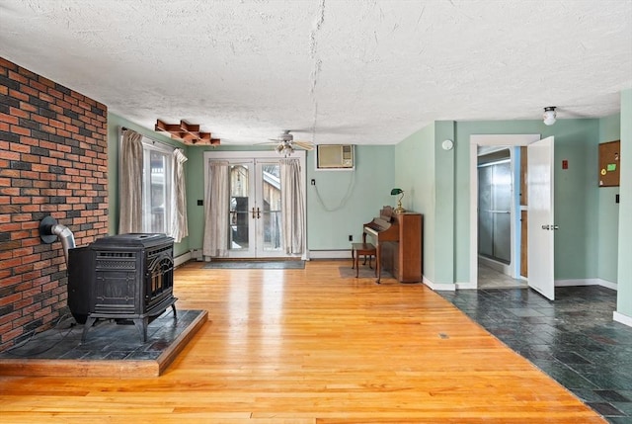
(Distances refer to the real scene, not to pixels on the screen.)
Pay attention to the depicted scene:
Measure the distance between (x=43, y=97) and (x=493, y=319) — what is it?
4.57 m

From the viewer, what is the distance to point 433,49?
7.71 feet

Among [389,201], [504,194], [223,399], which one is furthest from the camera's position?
[389,201]

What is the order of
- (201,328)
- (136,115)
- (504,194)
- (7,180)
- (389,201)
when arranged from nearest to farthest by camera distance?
(7,180) < (201,328) < (136,115) < (504,194) < (389,201)

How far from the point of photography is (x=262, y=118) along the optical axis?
4.30 meters

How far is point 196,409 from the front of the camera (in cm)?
195

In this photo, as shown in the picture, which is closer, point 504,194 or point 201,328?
point 201,328

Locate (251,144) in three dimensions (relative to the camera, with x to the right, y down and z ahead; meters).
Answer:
(-1.23, -1.27, 6.45)

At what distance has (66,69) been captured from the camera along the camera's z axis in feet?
8.87

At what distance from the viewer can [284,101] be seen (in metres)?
3.57

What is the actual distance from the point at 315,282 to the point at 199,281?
1.72m

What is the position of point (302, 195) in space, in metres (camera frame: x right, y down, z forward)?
(-0.26, -0.33, 6.66)

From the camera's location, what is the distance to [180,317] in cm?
318

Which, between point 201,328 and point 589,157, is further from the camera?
point 589,157

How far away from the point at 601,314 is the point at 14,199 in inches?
213

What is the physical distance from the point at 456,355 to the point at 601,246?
11.0ft

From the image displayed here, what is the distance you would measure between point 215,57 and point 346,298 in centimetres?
291

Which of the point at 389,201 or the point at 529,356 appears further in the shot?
the point at 389,201

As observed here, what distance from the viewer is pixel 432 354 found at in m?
2.63

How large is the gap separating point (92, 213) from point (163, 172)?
7.64 feet

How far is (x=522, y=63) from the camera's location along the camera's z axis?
260cm

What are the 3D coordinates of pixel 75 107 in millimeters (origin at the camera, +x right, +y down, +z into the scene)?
(-2309, -1005, 3264)

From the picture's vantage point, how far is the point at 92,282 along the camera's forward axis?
2580 millimetres
